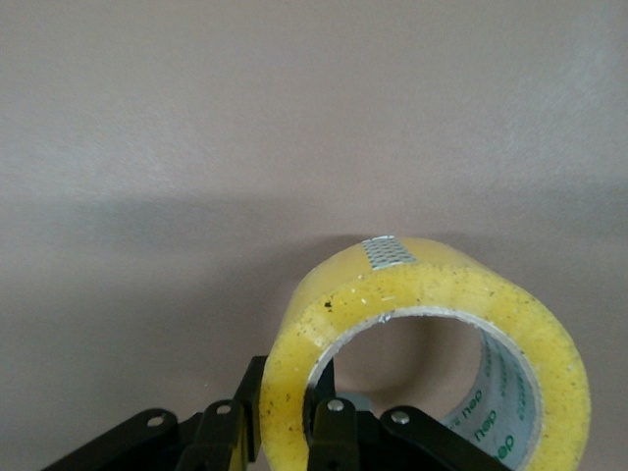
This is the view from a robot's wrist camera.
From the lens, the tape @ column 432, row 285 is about 115 millimeters away.
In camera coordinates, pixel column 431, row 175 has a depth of 204 millimeters.
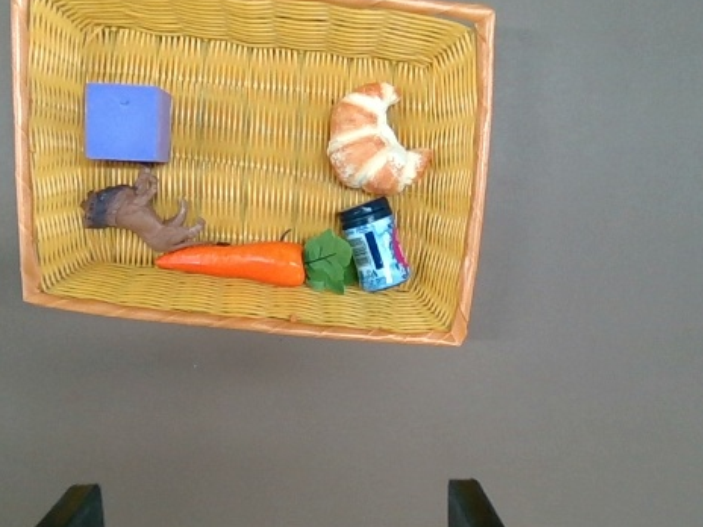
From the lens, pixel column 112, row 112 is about 480 millimeters away.
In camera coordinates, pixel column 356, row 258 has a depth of 529 millimeters.
